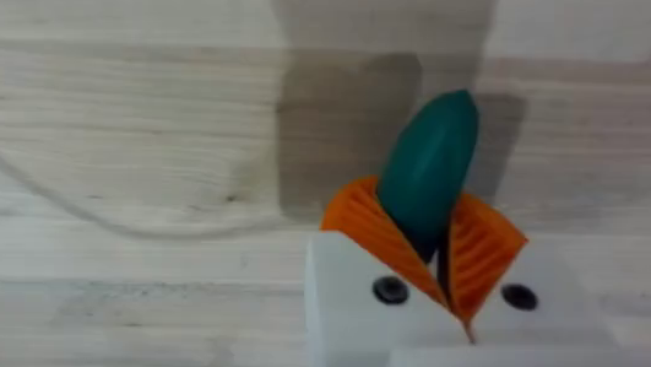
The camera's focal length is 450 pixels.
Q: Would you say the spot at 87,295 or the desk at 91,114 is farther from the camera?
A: The spot at 87,295.
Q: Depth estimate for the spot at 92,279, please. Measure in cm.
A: About 23.4cm.
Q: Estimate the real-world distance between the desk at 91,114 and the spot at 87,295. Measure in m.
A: About 0.111m.
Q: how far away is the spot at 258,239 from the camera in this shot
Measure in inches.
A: About 8.8in.
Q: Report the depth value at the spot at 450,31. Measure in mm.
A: About 176mm.
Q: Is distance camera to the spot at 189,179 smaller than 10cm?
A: No.
